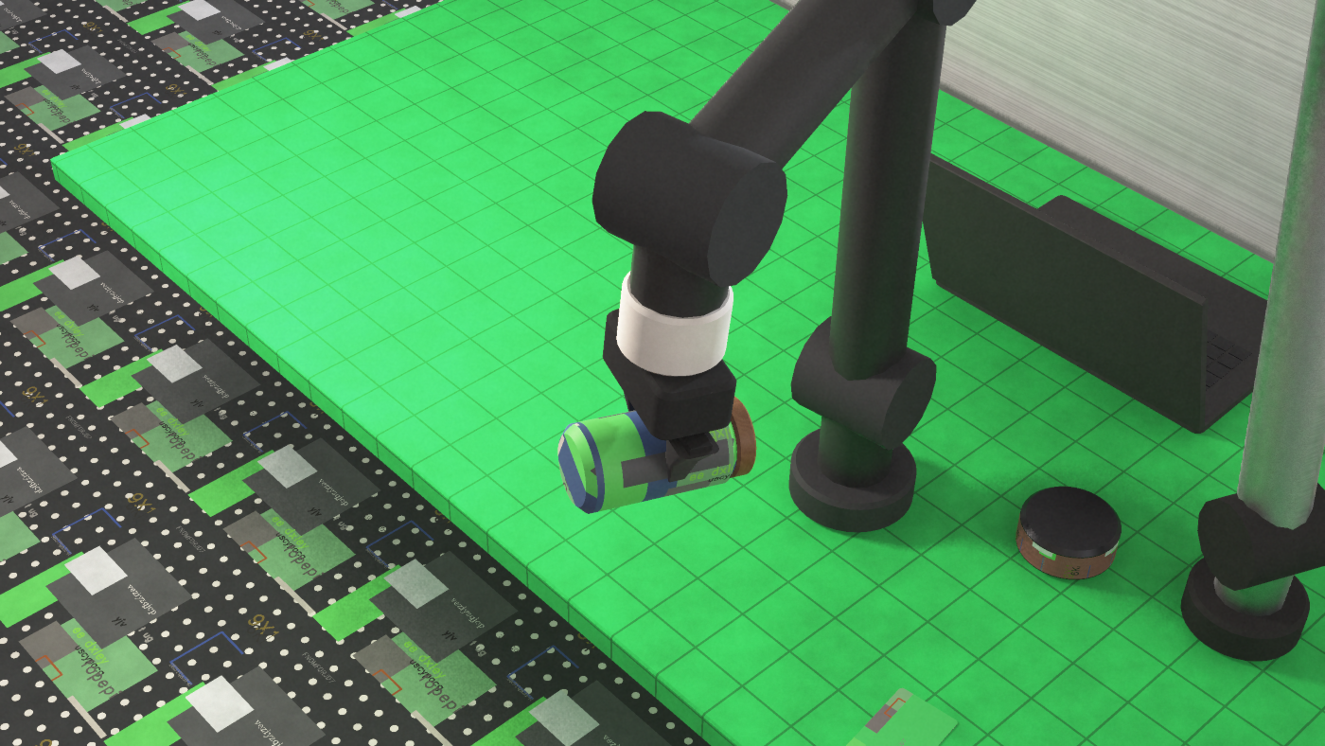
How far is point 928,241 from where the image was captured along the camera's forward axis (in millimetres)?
1775

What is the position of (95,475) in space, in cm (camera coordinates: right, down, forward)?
(-78.5, 14.2, 249.9)

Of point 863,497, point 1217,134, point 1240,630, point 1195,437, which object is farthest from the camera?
point 1217,134

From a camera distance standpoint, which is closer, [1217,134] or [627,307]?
[627,307]

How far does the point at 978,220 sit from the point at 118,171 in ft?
3.05

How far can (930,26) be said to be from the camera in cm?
126.1

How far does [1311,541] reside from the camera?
139.5 cm

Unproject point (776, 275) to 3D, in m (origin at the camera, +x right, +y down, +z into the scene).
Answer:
(0.116, -0.100, 1.838)

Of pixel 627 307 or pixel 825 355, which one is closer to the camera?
pixel 627 307

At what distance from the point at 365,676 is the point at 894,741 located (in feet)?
3.32

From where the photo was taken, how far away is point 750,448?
126.3 cm

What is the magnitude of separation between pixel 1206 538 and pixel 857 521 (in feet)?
0.94

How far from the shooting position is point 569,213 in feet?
6.28

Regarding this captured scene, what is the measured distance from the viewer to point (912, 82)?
1.29 meters

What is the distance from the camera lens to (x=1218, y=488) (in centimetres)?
161.1

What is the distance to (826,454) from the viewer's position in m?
1.55

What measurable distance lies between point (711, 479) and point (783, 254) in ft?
2.11
